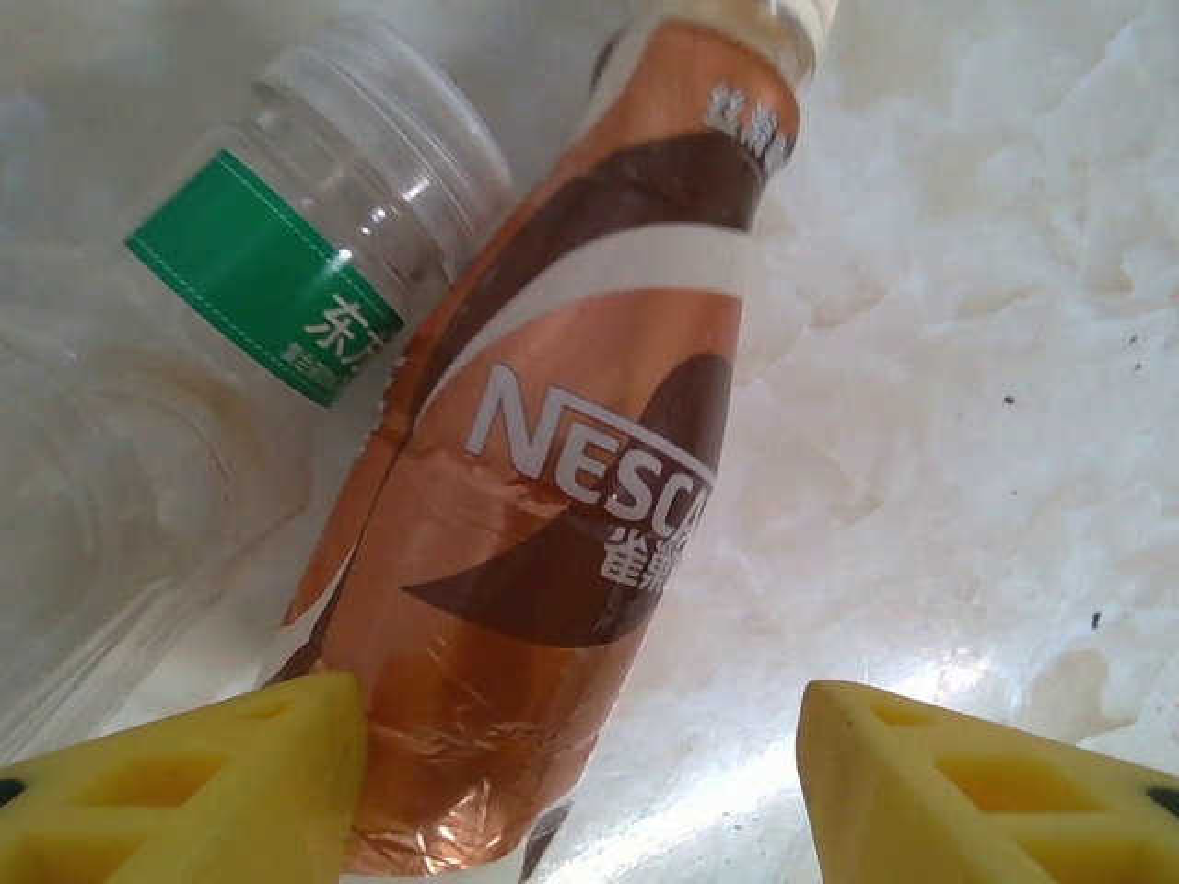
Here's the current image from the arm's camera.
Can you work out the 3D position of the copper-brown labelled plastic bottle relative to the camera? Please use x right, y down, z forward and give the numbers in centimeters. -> (-0.3, 1.1, 9.4)
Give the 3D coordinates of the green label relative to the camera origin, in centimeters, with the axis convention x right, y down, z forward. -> (-4.0, -2.3, 9.7)
